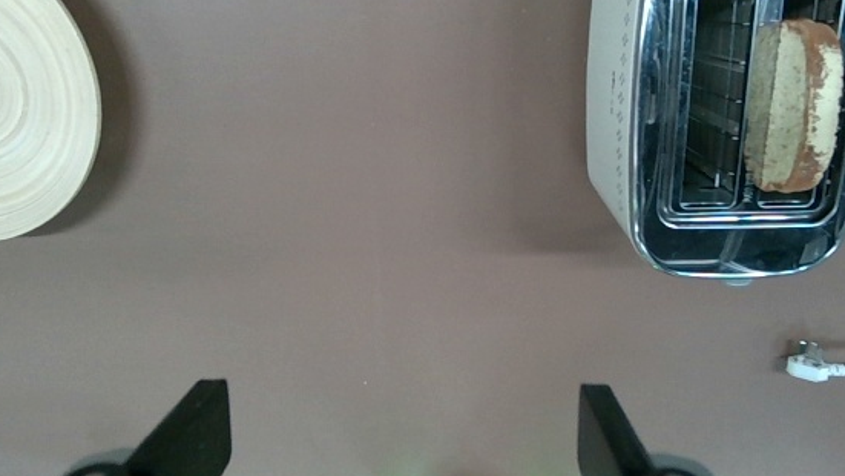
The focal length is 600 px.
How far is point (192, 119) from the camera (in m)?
0.573
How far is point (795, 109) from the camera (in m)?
0.341
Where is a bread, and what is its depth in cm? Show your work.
Position in the image: (798, 56)
Edges: (784, 192), (802, 20)
Size in pixels = sqrt((802 - 784)**2 + (192 - 20)**2) = 173 px
Actual size ~ 10.1 cm
Distance from the camera = focal length * actual size / size in pixels = 600 * 10.1 / 173 = 35.0 cm
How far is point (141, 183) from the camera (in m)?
0.594
